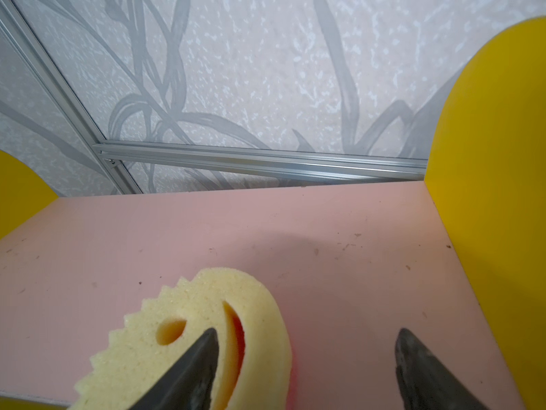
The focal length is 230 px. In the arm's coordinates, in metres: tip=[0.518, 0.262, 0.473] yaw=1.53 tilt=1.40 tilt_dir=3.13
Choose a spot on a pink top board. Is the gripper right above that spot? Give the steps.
Pink top board: pixel (350, 254)
Spot straight below the gripper: (317, 388)
Gap right in the picture ≈ 0.032 m
Gap up in the picture ≈ 0.083 m
Picture right, in the arm's axes = (cos(yaw), sin(yaw)) = (cos(1.53), sin(1.53)) = (0.041, 0.999)
Picture up, in the arm's axes = (-sin(yaw), cos(yaw)) = (-0.999, 0.041)
Move = gap right * picture right + gap up * picture up = 0.032 * (0.041, 0.999) + 0.083 * (-0.999, 0.041) = (-0.082, 0.035) m
Goal = tip + move = (0.518, 0.262) + (-0.082, 0.035) = (0.436, 0.297) m
Distance to move = sqrt((-0.082)^2 + 0.035^2) = 0.089 m
Lined up (within 0.02 m)? 0.089 >= 0.02, so no
